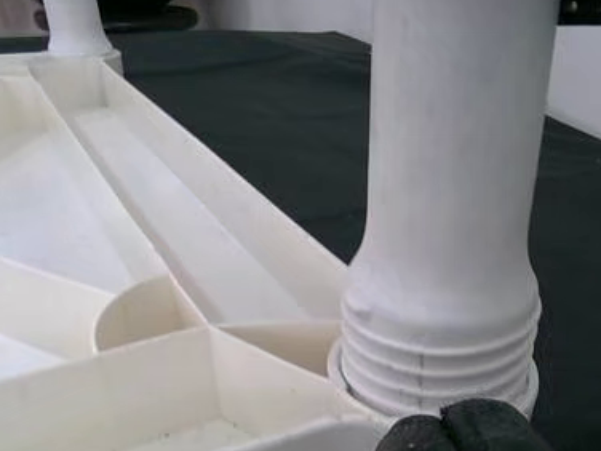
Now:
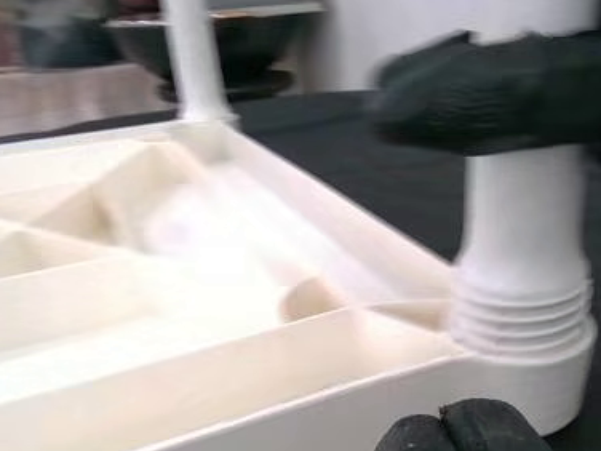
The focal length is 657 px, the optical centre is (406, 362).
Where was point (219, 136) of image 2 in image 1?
[93, 76]
